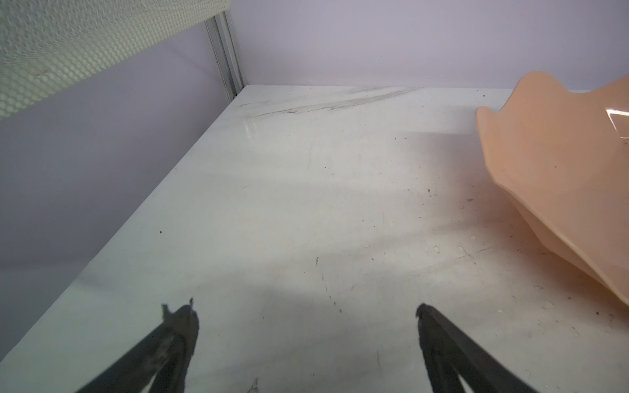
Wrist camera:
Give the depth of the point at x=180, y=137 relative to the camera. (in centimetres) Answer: Approximately 34.0 centimetres.
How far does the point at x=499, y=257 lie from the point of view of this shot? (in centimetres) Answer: I'd say 16.7 centimetres.
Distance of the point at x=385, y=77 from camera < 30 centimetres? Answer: no
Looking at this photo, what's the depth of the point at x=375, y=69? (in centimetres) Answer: The depth is 38.9 centimetres.
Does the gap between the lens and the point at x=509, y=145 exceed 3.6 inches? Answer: yes
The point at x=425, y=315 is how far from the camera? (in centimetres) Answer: Roughly 9.2 centimetres.
